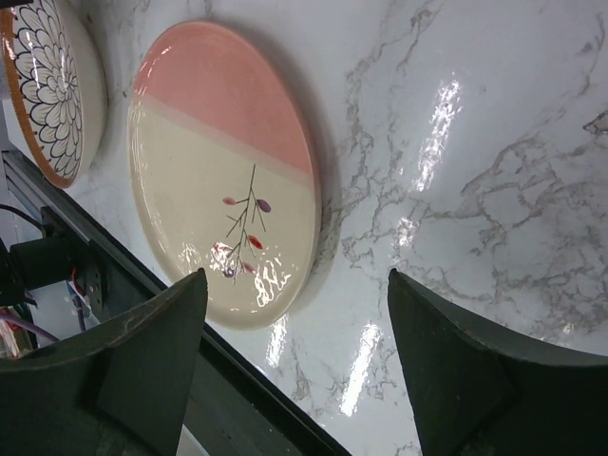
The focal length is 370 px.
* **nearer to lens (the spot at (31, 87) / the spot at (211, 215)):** the spot at (211, 215)
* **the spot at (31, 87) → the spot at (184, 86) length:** 28.5 cm
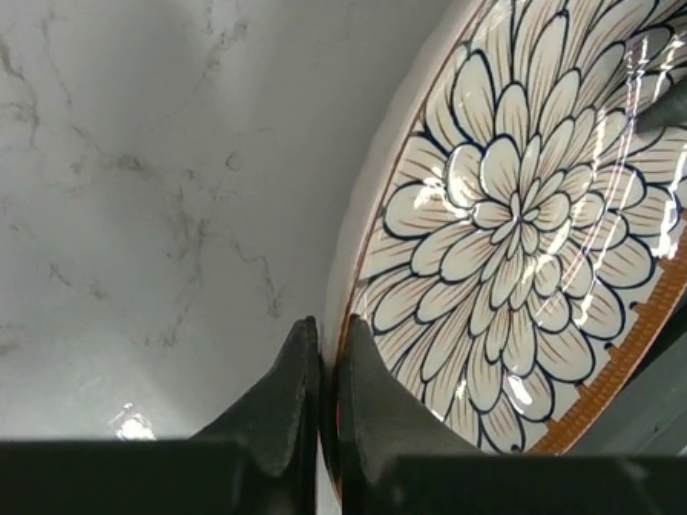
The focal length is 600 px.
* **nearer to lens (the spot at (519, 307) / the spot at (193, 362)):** the spot at (193, 362)
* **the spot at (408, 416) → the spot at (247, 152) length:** 8.8 cm
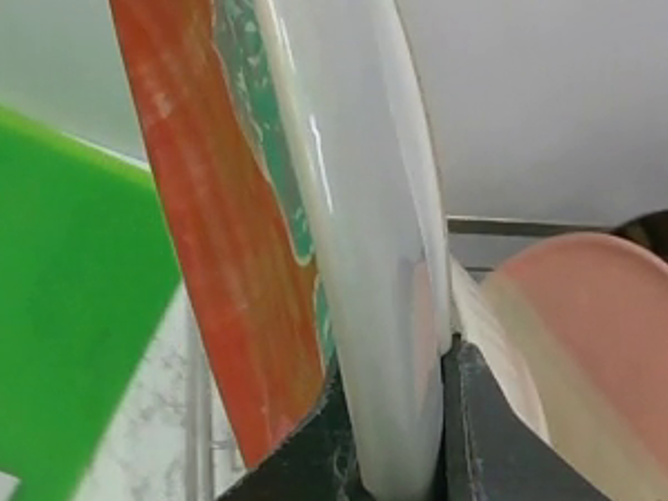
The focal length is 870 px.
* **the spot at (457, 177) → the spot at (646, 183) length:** 10.2 cm
